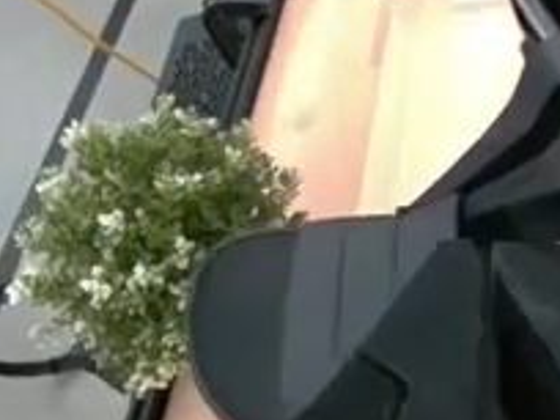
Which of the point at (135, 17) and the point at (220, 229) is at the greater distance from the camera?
the point at (135, 17)
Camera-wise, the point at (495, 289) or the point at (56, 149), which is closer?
the point at (495, 289)
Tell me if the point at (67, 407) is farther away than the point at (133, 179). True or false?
true
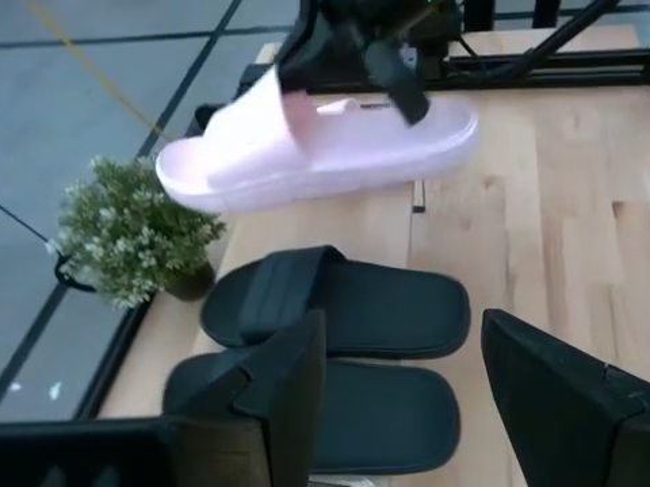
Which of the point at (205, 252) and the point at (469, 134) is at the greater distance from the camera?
the point at (205, 252)
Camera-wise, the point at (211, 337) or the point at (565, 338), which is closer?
the point at (211, 337)
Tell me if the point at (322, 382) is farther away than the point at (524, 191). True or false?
false
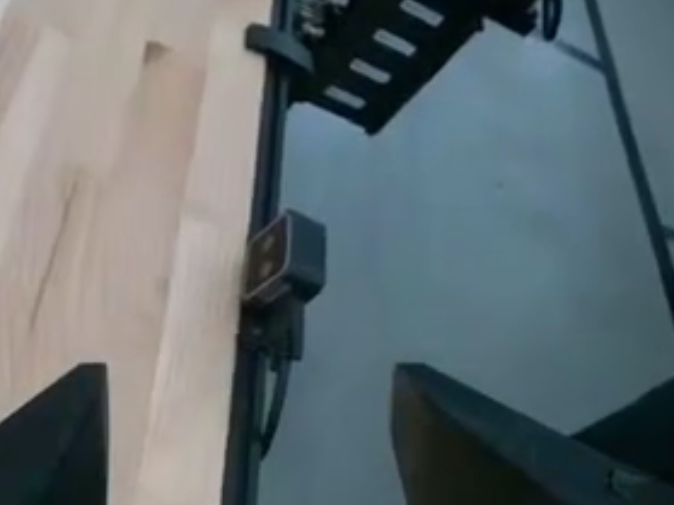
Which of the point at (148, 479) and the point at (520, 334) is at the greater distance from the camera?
the point at (520, 334)
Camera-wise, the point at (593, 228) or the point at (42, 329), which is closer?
the point at (42, 329)
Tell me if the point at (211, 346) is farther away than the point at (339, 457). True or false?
false
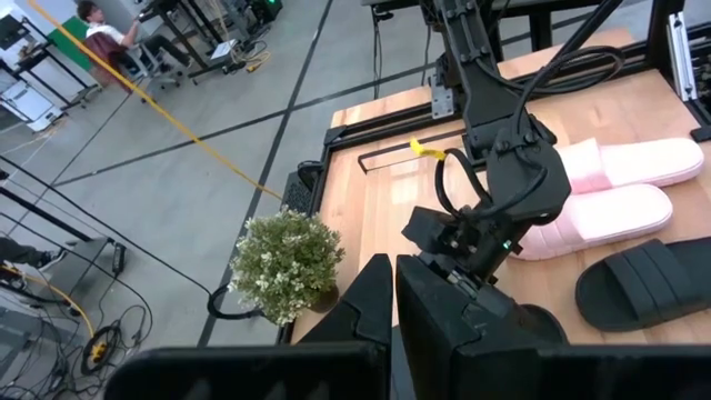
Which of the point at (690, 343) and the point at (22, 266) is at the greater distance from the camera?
the point at (22, 266)
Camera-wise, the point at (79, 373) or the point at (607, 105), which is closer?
the point at (607, 105)
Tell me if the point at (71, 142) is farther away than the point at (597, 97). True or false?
true
